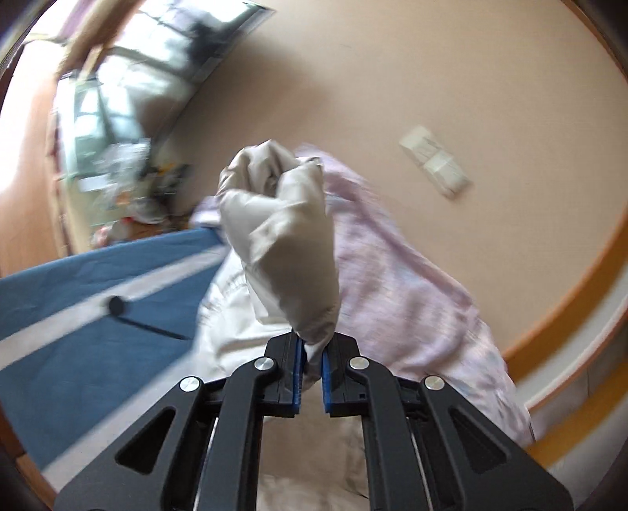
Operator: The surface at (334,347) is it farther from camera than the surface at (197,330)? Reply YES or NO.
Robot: NO.
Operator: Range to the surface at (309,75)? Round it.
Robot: I'd estimate 0.58 metres.
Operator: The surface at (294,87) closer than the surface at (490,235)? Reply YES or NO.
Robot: NO.
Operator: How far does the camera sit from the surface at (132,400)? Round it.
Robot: I'd say 0.17 metres.
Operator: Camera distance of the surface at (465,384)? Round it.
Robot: Roughly 0.47 metres from the viewpoint.
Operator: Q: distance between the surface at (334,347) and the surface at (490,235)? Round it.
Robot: 0.63 metres
